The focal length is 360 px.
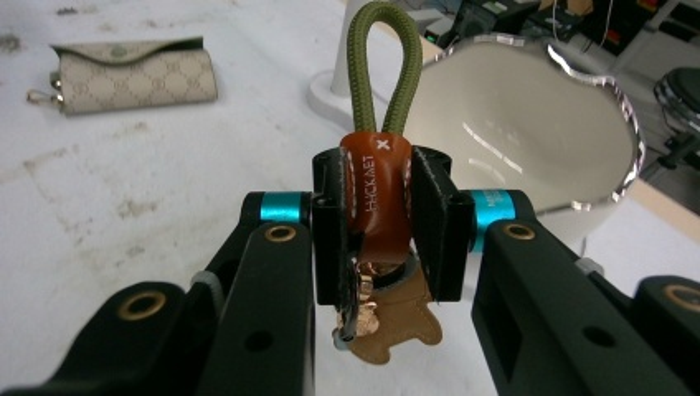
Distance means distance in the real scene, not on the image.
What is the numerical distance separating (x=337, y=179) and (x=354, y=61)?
0.185ft

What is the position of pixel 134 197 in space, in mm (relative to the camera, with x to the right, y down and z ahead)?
(-133, 0, 220)

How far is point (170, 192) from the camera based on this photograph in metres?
0.23

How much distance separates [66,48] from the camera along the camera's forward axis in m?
0.25

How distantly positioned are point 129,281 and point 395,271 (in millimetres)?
147

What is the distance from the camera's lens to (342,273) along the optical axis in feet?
0.30

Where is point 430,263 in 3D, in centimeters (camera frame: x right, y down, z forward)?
(2.1, 1.7, 9.4)

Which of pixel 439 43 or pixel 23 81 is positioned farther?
pixel 439 43

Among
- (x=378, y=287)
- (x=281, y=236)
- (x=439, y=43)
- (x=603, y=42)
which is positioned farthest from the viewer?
(x=603, y=42)

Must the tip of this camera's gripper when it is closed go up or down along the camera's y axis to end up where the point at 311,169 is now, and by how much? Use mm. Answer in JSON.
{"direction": "up", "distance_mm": 27}

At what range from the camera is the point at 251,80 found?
1.040 feet

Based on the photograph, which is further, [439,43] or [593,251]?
[439,43]

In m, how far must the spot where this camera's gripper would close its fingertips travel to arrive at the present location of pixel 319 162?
0.03

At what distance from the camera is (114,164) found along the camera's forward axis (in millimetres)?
233

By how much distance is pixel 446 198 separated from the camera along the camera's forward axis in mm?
85

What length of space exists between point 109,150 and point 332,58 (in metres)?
0.22

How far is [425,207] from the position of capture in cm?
9.7

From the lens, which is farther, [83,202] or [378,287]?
[83,202]

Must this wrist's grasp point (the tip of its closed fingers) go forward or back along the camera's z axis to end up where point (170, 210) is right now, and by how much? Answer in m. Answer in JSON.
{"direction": "forward", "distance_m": 0.107}

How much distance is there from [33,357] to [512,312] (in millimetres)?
202

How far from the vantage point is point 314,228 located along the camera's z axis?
0.09 meters

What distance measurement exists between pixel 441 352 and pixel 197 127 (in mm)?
226

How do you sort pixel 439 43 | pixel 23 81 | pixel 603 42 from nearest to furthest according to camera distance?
pixel 23 81 < pixel 439 43 < pixel 603 42

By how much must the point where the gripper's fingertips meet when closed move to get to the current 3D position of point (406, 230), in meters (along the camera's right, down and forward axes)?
(0.009, 0.003, -0.002)

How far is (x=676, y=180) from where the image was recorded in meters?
1.27

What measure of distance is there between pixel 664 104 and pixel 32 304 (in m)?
1.23

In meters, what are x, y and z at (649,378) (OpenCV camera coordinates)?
(0.037, 0.023, 0.044)
